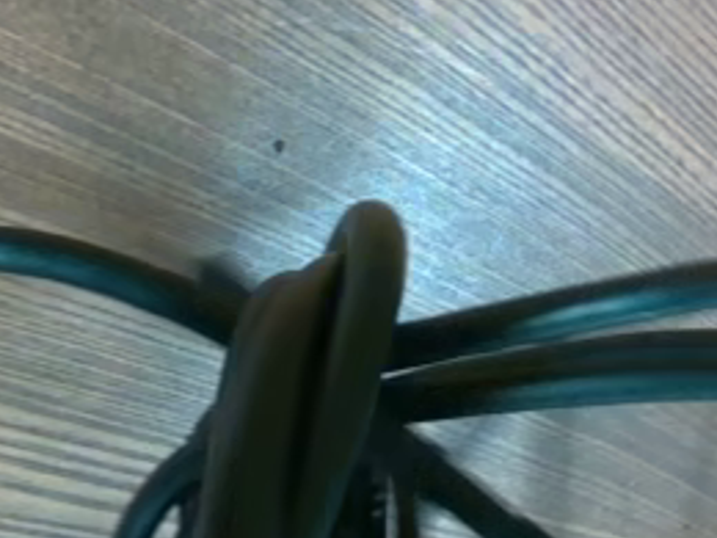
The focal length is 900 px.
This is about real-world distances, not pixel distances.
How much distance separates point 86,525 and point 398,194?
121 millimetres

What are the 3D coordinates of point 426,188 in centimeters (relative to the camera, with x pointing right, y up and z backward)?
(1.7, 2.0, -24.1)

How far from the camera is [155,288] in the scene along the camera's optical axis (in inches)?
8.12

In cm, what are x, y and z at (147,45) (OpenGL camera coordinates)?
(-4.4, 4.6, -18.7)

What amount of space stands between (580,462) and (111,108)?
0.22 m

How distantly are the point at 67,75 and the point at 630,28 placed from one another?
152 millimetres

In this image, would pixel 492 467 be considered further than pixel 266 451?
Yes

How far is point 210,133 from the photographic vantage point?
0.665ft

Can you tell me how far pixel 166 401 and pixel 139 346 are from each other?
0.064 feet

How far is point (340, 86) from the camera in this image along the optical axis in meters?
0.21

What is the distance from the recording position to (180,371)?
0.735 feet

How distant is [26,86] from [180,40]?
3.4cm

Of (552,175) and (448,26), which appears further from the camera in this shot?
(552,175)

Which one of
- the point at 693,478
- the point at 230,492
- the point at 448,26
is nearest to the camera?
the point at 230,492

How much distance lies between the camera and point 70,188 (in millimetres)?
190

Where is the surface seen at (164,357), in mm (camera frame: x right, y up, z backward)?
(-49, -22, -220)

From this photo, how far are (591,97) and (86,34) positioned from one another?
14.1cm

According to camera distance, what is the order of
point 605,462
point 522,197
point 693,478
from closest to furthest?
point 522,197, point 605,462, point 693,478

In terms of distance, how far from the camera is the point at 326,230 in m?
0.23

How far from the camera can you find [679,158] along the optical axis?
0.942 feet

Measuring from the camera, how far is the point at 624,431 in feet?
1.10

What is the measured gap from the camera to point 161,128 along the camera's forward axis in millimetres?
196

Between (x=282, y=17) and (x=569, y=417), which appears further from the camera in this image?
(x=569, y=417)
